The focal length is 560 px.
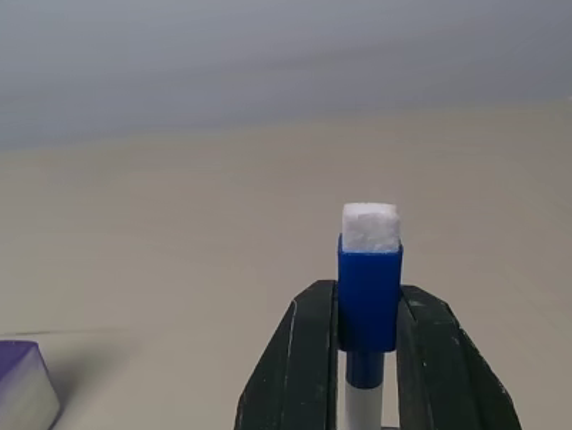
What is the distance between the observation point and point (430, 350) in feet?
0.31

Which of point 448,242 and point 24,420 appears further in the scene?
point 448,242

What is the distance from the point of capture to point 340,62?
133.7 cm

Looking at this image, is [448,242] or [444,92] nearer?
[448,242]

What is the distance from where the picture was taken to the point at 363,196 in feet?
2.27

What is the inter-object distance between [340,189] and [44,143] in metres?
1.07

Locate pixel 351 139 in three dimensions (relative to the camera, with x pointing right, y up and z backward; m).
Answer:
(0.107, 0.122, -0.918)

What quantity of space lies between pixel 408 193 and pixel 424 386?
0.61 m

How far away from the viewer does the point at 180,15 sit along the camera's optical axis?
1339mm

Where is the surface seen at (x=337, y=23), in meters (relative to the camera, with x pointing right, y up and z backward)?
(0.118, 0.434, -1.305)

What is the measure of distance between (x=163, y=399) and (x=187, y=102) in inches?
43.78

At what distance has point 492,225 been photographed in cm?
57.9

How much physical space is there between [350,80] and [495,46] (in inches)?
13.27

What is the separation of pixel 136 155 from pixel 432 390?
97.0 centimetres

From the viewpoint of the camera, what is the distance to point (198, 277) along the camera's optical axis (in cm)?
55.7

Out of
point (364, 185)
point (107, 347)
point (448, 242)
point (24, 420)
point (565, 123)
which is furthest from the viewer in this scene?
point (565, 123)

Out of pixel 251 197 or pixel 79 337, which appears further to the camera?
pixel 251 197

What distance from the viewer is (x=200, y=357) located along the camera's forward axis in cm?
43.7

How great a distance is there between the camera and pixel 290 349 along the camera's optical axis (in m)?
0.10

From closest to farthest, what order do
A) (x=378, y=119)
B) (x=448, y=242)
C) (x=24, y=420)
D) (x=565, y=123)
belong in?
(x=24, y=420)
(x=448, y=242)
(x=565, y=123)
(x=378, y=119)

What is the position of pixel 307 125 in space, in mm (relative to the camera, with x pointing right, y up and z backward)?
(40, 162, -1031)

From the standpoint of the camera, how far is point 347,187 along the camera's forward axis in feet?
2.38

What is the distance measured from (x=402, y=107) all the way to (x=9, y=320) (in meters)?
1.06
